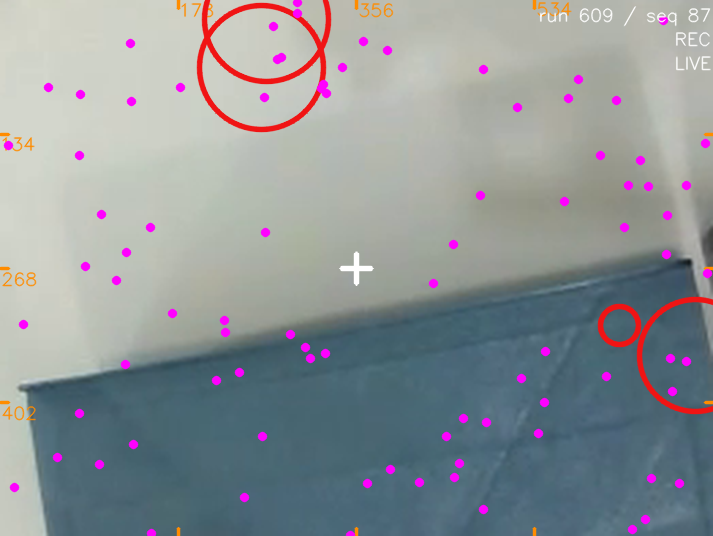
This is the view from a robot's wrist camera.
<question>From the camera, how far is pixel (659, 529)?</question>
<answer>Depth: 26.1cm.</answer>
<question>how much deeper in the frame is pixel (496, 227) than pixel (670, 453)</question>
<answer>Looks like 7.3cm.</answer>
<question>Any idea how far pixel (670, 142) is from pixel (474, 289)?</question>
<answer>About 8.4cm.</answer>
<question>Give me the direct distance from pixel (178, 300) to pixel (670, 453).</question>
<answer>Looks like 18.6cm.</answer>
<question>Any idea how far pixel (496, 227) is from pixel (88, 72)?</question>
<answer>It comes to 16.1cm.</answer>
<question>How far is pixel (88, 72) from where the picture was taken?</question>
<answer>Somewhere near 35.5cm.</answer>
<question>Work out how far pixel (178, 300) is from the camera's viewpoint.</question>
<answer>The camera is 36.1cm from pixel (178, 300).</answer>
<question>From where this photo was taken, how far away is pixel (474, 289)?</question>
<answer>That's 34.0cm.</answer>
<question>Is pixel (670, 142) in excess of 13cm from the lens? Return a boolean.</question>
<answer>true</answer>
